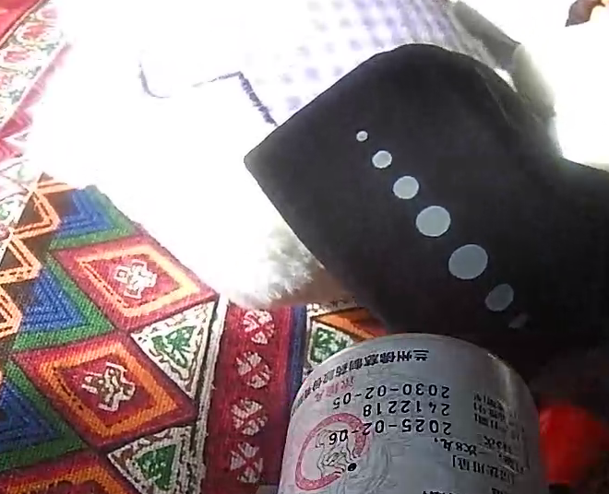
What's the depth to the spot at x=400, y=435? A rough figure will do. 3 in.
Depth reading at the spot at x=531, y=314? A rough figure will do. 6 in.
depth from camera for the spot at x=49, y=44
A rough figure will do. 12 in.
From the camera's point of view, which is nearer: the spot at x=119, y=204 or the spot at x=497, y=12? The spot at x=119, y=204.
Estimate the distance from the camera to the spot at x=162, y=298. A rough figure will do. 9 in.
